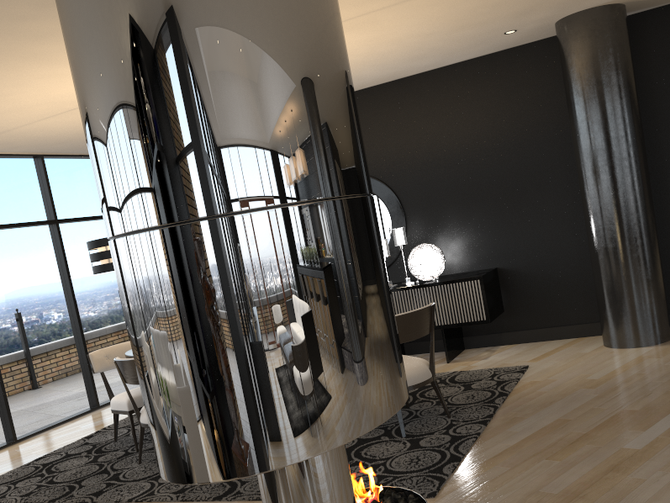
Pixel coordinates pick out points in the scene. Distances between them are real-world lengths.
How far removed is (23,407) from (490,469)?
16.4ft

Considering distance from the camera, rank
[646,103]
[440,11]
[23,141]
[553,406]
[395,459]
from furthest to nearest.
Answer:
[23,141] → [646,103] → [440,11] → [553,406] → [395,459]

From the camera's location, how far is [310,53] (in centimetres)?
186

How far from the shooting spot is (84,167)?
8.37m

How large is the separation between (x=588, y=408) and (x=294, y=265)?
139 inches

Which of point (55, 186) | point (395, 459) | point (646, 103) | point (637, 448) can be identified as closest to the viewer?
point (637, 448)

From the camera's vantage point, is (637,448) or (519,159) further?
(519,159)

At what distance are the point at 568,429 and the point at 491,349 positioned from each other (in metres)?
2.80

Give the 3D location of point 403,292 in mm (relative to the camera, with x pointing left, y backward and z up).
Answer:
(-646, -6943, -384)

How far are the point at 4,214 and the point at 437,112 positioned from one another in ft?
14.2

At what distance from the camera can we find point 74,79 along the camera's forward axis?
175cm

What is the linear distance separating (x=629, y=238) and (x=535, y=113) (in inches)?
60.7

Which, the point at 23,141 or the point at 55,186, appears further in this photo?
the point at 55,186

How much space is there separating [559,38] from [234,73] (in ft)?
16.9

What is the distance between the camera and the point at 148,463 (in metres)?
5.22

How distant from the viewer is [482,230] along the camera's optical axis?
7.19 meters

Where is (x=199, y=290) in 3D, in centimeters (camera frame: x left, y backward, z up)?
(30, -165, -9)

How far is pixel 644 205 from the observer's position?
603 centimetres

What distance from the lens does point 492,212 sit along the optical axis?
281 inches

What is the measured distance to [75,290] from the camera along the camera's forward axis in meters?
7.92

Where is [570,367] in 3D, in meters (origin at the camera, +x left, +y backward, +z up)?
(-1.87, -5.83, -0.92)

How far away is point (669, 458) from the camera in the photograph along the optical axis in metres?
3.59

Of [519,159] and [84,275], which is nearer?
[519,159]
